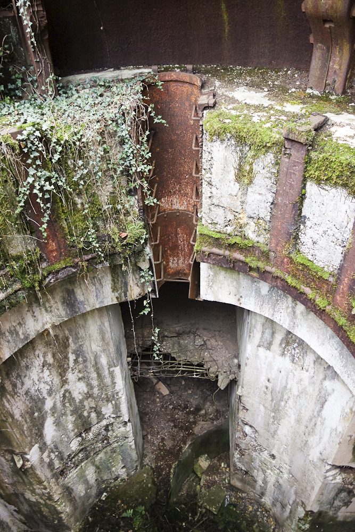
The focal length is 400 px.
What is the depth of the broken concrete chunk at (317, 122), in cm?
413.7
